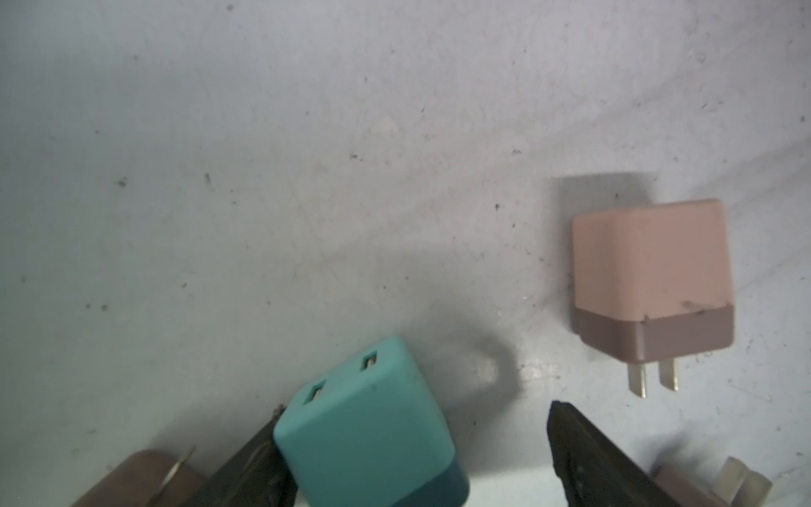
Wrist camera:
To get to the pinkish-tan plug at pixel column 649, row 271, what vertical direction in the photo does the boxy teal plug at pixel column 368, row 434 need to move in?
Up
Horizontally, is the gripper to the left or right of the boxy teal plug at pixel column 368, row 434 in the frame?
Right
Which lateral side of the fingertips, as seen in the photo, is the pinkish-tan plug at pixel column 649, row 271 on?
Right
